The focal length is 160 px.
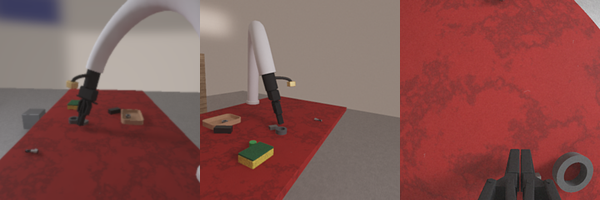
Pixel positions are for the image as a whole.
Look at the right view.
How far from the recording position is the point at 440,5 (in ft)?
0.676

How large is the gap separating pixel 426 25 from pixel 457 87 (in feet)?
0.359

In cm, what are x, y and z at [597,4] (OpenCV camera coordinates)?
(92.8, -95.1, 116.8)

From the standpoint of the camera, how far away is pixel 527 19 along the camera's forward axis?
0.658 feet

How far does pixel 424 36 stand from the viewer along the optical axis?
0.202m

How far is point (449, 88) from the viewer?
0.194 metres

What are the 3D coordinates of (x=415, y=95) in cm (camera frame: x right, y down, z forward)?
(-11.3, -0.6, 19.5)

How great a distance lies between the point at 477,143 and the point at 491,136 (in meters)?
0.020

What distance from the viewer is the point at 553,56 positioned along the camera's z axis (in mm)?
195

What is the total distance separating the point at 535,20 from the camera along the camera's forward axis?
20.0cm

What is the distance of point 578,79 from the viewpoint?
0.629 feet

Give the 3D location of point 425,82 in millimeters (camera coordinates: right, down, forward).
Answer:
(-99, -23, 196)

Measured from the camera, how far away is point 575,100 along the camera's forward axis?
189 mm

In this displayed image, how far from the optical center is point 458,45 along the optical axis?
199 millimetres
